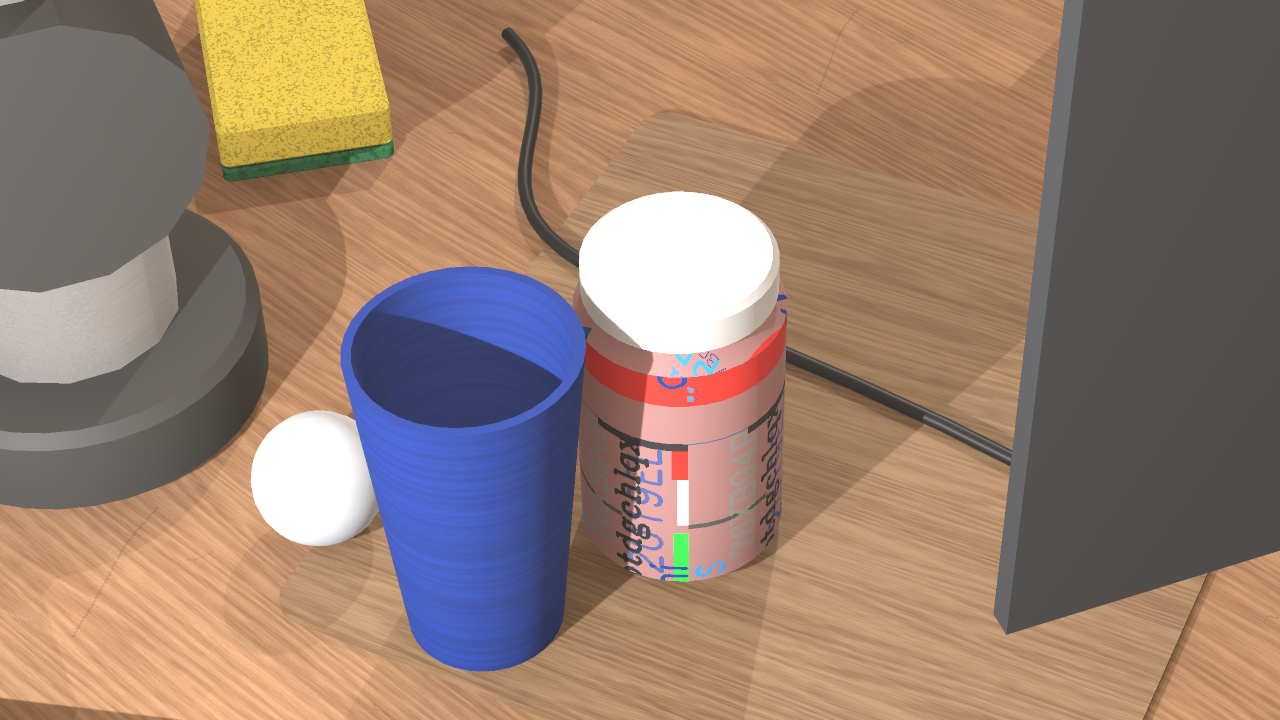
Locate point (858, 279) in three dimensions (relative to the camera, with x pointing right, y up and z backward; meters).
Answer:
(0.077, 0.028, -0.923)

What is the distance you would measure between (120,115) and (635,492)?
0.189 meters

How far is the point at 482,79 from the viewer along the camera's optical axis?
101.4cm

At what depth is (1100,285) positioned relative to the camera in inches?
24.86

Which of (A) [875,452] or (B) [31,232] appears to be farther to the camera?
(A) [875,452]

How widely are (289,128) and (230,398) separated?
0.140 m

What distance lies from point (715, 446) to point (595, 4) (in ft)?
1.058

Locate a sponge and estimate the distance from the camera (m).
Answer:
[293,85], 0.972 m

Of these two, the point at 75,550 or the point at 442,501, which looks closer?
the point at 442,501

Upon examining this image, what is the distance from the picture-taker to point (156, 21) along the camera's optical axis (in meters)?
0.777

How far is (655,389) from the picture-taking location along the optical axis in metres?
0.758

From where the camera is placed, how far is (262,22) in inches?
39.40

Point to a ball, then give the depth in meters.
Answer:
(314, 479), 0.807 meters

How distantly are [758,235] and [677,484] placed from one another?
0.260 feet

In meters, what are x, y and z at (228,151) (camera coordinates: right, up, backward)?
(-0.151, 0.076, -0.961)

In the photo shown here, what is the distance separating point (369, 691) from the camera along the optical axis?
796mm

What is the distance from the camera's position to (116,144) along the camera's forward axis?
2.531ft

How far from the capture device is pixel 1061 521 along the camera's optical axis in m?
0.689
